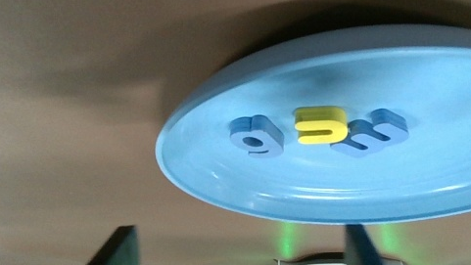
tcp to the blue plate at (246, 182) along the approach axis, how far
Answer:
Looks like 7.3 centimetres.
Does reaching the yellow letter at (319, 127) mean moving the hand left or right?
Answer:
Right, I think.
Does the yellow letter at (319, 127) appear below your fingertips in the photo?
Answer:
No.
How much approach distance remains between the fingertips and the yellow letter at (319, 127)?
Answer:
Close to 1.7 centimetres.
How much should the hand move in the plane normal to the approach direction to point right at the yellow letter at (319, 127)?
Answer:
The gripper should go 3.5 centimetres to the right and 4.3 centimetres up.
